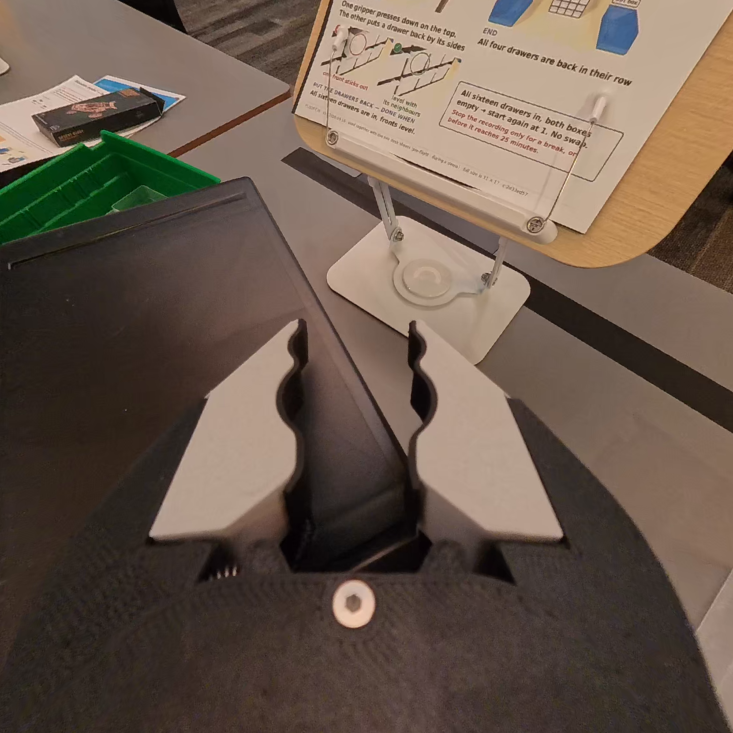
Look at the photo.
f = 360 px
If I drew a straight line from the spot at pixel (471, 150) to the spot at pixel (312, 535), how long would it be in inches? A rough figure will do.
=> 12
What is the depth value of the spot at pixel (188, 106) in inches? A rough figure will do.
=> 26
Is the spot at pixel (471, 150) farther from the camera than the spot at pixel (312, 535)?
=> Yes
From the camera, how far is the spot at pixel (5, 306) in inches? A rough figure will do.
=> 7
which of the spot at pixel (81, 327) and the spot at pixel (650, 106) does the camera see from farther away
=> spot at pixel (650, 106)
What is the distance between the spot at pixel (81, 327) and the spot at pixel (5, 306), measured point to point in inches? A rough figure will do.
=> 2
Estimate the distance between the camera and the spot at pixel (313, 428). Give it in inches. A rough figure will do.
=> 6
